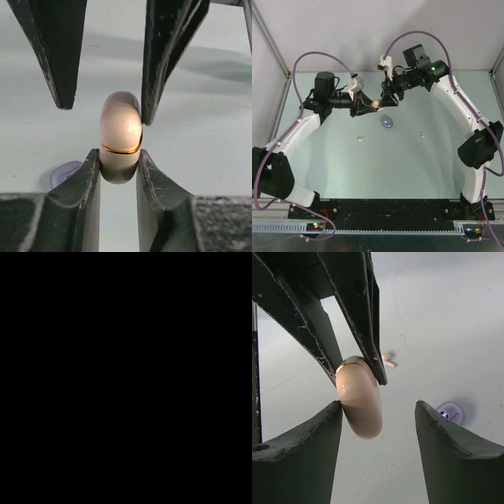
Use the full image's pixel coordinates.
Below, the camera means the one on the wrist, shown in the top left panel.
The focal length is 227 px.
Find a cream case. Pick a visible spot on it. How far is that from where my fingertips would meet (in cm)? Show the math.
Where the fingertips would meet: pixel (122, 155), depth ≈ 14.9 cm
Cream case: pixel (121, 134), depth ≈ 11.2 cm
Forward = object depth − fingertip depth = 11.2 − 14.9 = -3.7 cm
Right of the fingertips ≈ 0.0 cm
Down from the fingertips ≈ -1.5 cm
Total distance = √(forward² + right² + down²) = √((-3.7)² + 0.0² + (-1.5)²) = 4.0 cm
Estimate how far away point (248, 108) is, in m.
0.477
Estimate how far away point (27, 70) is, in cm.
49.8
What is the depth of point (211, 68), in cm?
52.7
